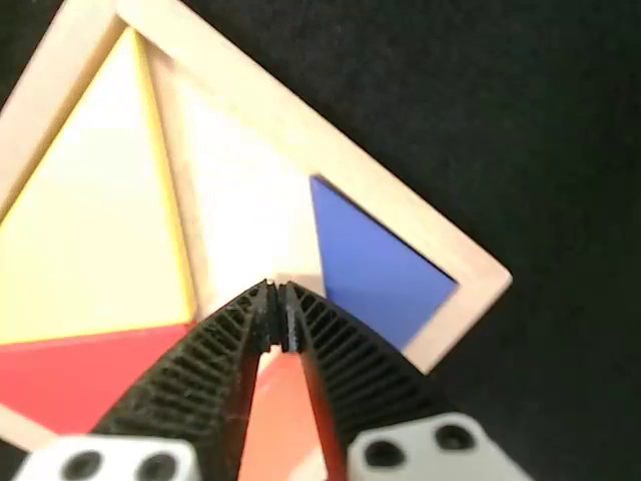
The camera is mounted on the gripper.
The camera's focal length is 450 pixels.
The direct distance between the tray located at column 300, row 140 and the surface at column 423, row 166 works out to 3.2 cm.
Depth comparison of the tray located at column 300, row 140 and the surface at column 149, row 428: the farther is the tray located at column 300, row 140.
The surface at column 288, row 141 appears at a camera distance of 11.3 cm.
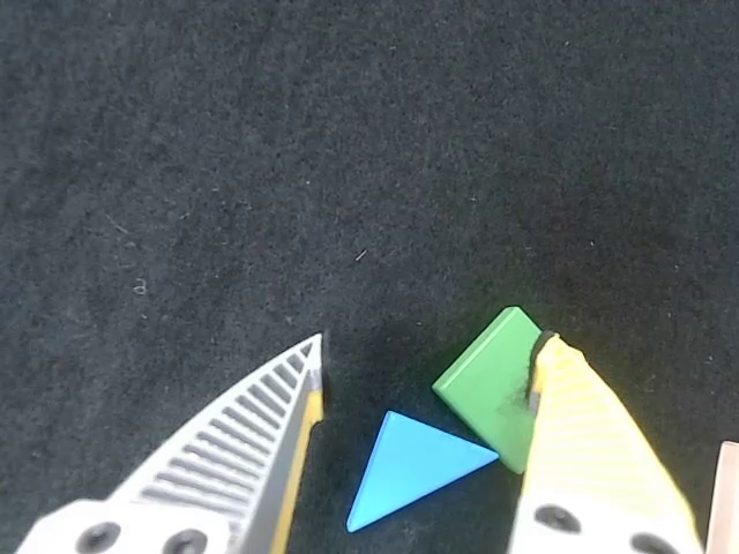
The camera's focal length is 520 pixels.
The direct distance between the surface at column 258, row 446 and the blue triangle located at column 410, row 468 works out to 6.9 cm.
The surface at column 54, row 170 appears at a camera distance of 14.9 cm.
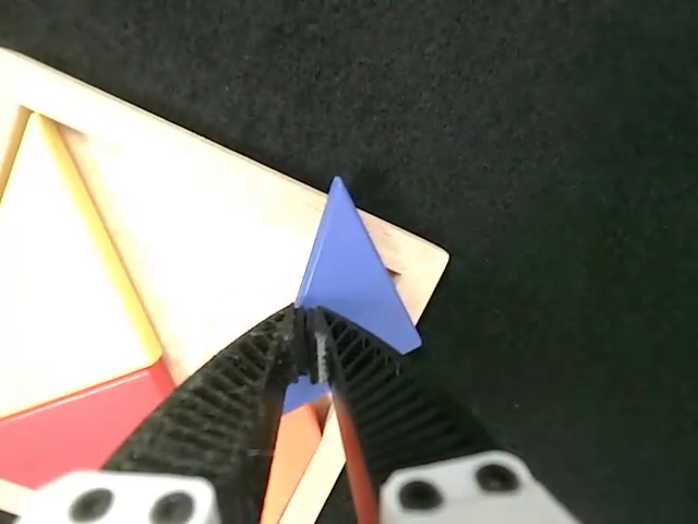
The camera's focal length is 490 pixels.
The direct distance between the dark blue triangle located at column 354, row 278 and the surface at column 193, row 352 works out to 5.3 cm.
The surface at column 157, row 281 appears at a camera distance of 13.7 cm.
